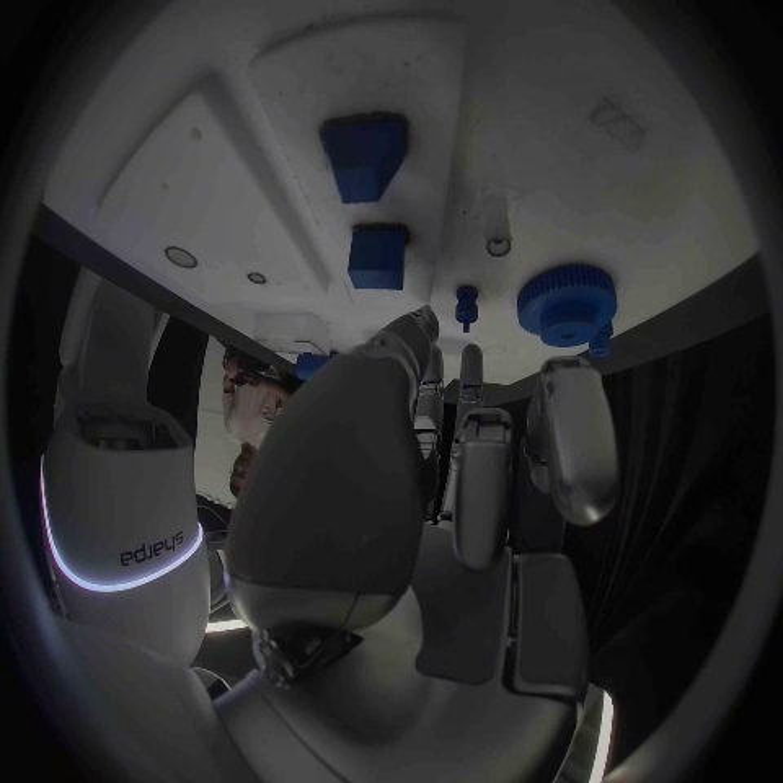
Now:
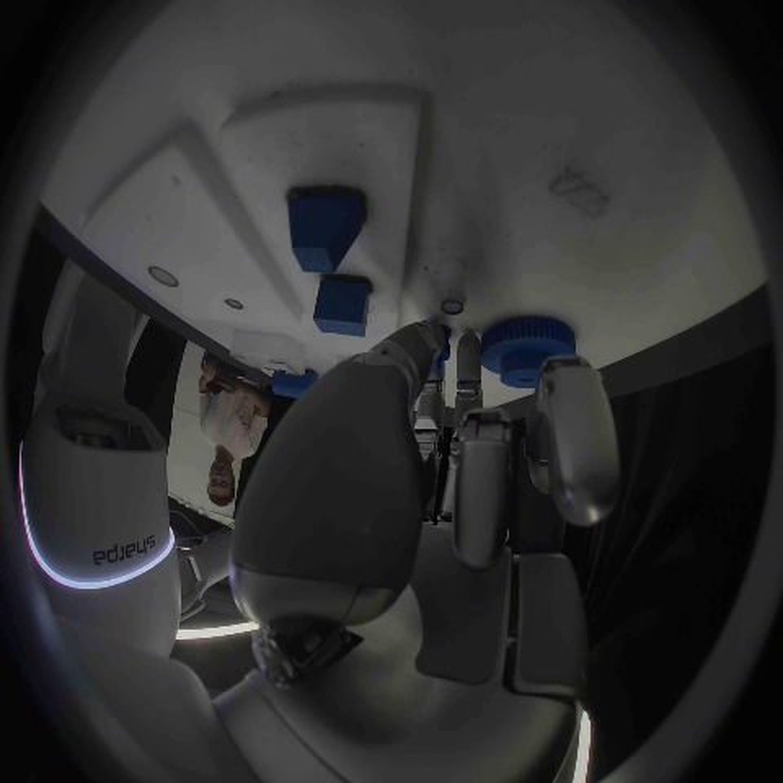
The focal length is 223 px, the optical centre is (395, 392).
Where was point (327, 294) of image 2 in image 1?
[361, 245]
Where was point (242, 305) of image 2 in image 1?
[265, 279]
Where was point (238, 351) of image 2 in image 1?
[261, 335]
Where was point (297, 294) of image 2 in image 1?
[324, 262]
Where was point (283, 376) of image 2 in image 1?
[308, 358]
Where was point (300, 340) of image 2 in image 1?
[326, 316]
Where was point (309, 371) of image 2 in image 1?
[333, 352]
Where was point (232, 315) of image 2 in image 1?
[254, 294]
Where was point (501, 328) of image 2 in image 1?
[542, 280]
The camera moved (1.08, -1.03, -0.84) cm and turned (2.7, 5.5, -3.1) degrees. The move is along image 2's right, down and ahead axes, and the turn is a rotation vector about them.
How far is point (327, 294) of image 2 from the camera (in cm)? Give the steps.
Match in image 1: (361, 245)
Lens distortion: too large to triangulate
Depth by eye ~ 8.9 cm
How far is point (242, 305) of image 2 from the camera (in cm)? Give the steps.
Match in image 1: (265, 279)
Lens distortion: too large to triangulate
Depth by eye ~ 12.1 cm
